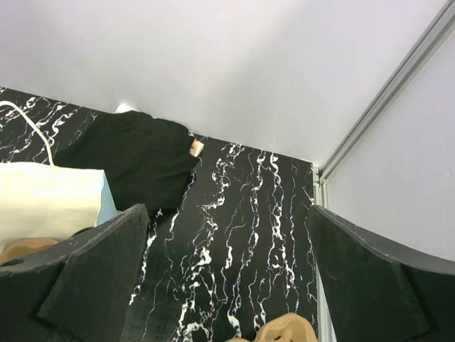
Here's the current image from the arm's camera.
<question>if the hand moves 100 mm straight ahead, does it still fall short of the white paper bag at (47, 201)
Yes or no?</question>
<answer>yes</answer>
<question>The white paper bag sideways from the fingers: how far (millimetres)? No need to be exact.</question>
<answer>Probably 292 mm to the left.</answer>
